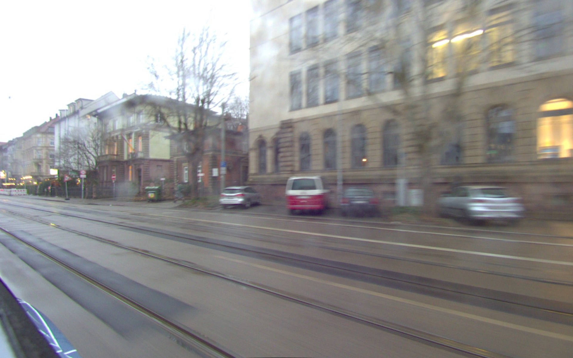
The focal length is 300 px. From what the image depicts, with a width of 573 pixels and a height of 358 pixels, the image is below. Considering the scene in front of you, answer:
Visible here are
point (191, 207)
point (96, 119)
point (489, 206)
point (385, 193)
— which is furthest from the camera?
point (96, 119)

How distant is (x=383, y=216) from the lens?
553 inches

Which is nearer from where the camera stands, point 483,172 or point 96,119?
point 483,172

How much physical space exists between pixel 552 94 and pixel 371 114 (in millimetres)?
8827

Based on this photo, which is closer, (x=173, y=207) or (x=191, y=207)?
(x=191, y=207)

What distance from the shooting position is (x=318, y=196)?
1484 cm

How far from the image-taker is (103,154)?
160 feet

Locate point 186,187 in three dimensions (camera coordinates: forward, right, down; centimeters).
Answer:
(3008, -969, 90)

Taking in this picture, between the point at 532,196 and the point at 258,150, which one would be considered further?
the point at 258,150

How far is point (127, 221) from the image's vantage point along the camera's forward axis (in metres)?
13.1

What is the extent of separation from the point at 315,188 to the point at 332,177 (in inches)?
255

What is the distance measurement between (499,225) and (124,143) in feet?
151

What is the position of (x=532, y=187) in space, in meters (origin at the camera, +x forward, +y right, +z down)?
(14.16, 11.90, 0.44)

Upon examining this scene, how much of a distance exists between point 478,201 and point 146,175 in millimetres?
38574

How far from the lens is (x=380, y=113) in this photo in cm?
1914

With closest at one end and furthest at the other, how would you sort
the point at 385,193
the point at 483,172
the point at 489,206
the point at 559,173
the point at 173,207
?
the point at 489,206, the point at 559,173, the point at 483,172, the point at 385,193, the point at 173,207

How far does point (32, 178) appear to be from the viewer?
260 feet

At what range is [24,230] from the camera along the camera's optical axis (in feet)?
33.0

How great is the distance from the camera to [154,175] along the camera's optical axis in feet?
134

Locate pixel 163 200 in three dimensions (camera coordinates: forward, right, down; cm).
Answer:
(2867, -1138, 214)

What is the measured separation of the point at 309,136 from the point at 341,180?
548cm

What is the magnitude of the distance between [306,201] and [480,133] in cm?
985

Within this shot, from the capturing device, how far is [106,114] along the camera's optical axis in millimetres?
48199
